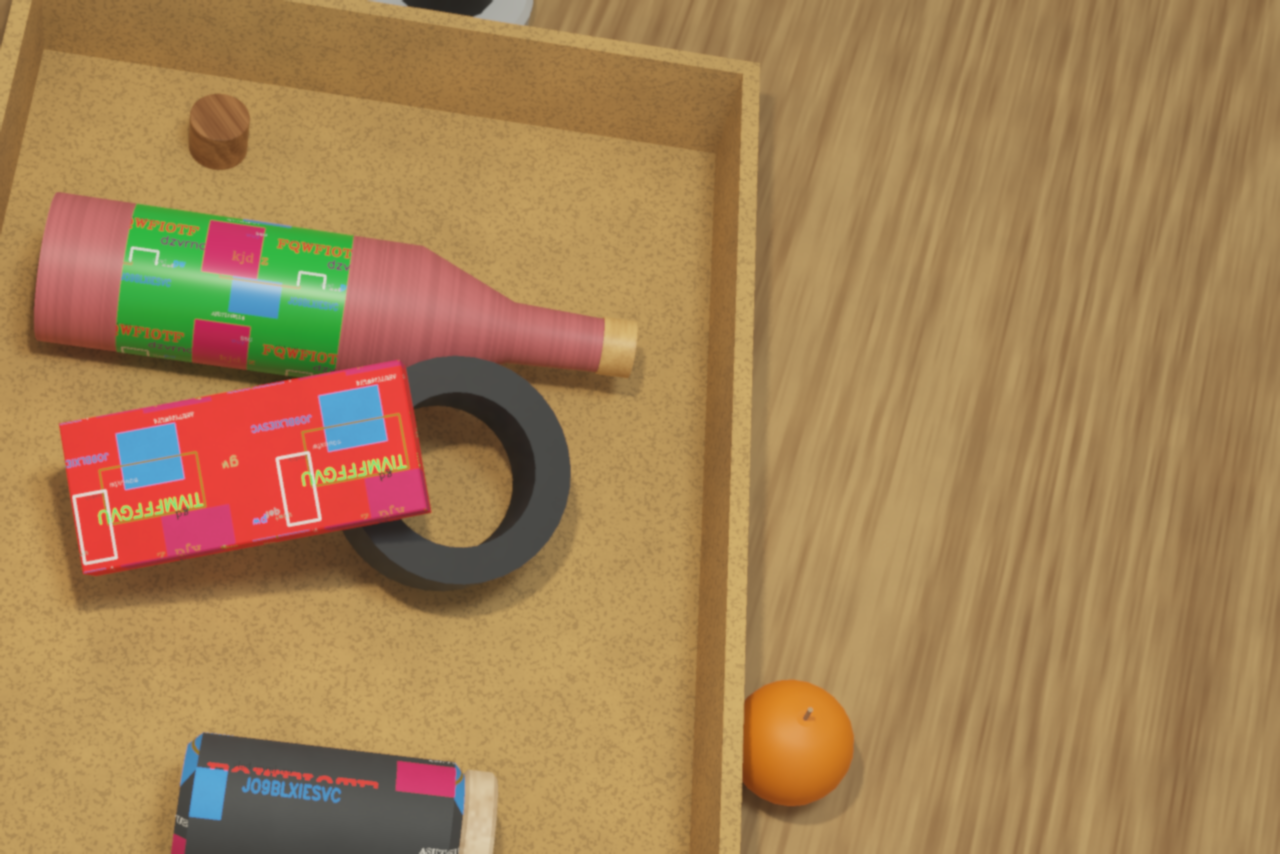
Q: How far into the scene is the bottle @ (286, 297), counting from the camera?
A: 1201 mm.
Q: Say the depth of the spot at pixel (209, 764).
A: 1069 mm.
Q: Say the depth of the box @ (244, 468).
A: 1129 mm.
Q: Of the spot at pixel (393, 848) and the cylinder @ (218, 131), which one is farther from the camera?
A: The cylinder @ (218, 131).
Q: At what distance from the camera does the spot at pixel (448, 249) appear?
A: 1321 mm.
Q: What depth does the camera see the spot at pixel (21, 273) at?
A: 1262 mm.
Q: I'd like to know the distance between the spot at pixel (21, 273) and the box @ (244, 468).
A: 216 mm.
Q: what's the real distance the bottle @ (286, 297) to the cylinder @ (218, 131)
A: 146 mm.
